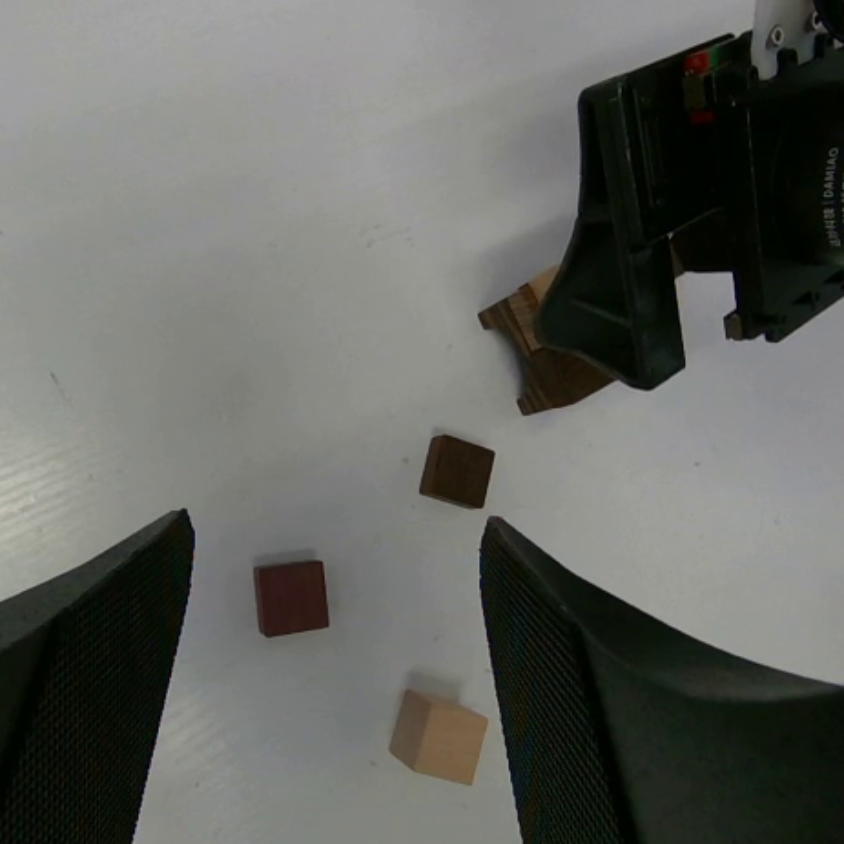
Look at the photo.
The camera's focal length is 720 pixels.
Prompt: For this image, determine the depth of the reddish block located at (x=292, y=595).
a) 0.311 meters b) 1.008 meters c) 0.172 meters d) 0.560 meters
Response: a) 0.311 meters

Prompt: For this image, determine the depth of the tan block located at (x=436, y=735).
a) 0.152 meters b) 0.309 meters
Response: b) 0.309 meters

Prompt: Measure the width of the reddish block located at (x=292, y=595) from the image.
a) 0.031 meters b) 0.055 meters
Response: a) 0.031 meters

Prompt: Planning a pinch grasp: is the tan block located at (x=436, y=735) narrower than the 0.02 meters finger gap?
a) Yes b) No
Response: b) No

